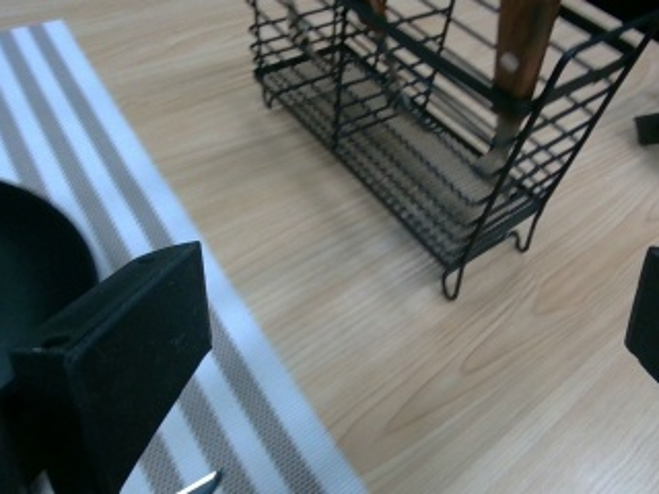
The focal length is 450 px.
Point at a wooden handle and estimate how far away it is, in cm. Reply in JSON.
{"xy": [526, 33], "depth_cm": 12.1}
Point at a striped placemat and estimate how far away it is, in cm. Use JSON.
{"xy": [36, 130], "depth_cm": 29.2}
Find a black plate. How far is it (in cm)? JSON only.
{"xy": [17, 264], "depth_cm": 22.4}
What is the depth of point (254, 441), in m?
0.198
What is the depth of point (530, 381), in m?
0.230
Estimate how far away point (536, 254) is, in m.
0.280
